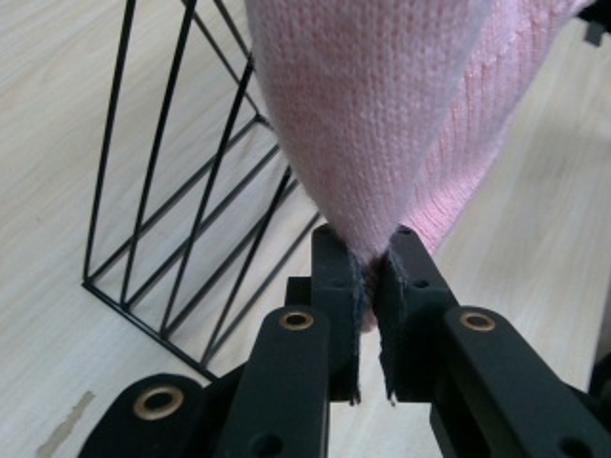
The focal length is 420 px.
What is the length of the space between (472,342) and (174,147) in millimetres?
316

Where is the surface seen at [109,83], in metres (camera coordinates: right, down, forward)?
(-0.167, -0.125, 0.361)

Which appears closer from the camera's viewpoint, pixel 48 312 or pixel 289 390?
pixel 289 390

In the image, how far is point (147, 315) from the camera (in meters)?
0.277

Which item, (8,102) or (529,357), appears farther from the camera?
(8,102)

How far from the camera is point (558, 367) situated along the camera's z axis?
30.2 cm

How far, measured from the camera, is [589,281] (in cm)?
34.0

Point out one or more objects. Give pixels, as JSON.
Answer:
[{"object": "wire rack", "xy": [178, 220]}]

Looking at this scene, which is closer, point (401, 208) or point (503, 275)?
point (401, 208)

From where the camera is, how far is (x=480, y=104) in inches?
3.53

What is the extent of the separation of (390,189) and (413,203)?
0.121 ft

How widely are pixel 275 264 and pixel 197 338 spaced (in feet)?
0.244

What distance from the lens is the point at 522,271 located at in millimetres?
335

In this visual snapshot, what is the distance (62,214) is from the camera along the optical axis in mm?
302

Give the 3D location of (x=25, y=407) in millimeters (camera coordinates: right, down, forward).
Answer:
(-161, 103, 245)

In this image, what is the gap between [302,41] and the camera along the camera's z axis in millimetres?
68

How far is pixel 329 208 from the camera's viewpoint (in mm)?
91
